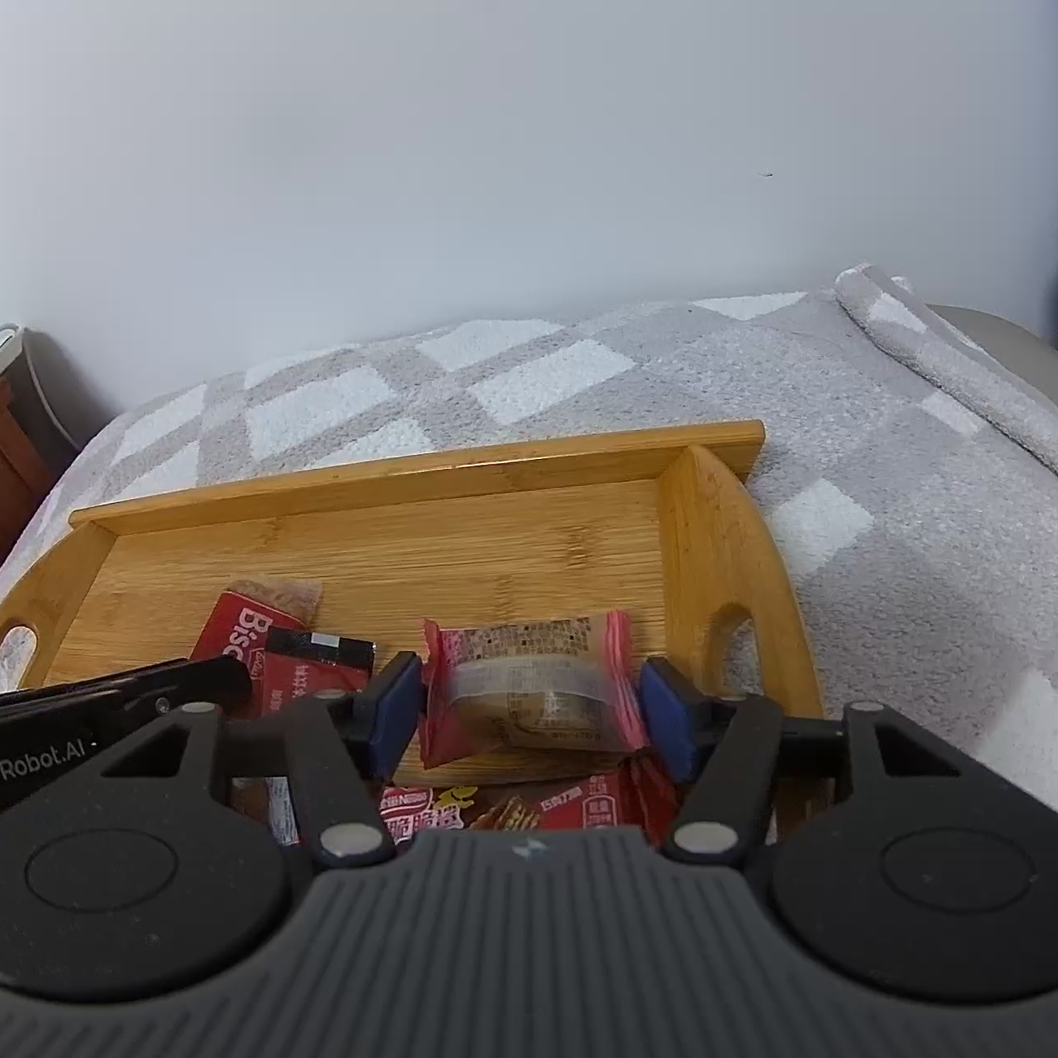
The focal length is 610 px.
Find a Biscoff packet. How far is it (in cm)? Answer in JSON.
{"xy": [535, 684], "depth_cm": 13.3}
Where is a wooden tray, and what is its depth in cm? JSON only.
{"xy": [644, 523], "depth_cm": 21.6}
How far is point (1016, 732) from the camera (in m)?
0.135
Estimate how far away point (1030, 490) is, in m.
0.198
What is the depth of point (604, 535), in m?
0.216
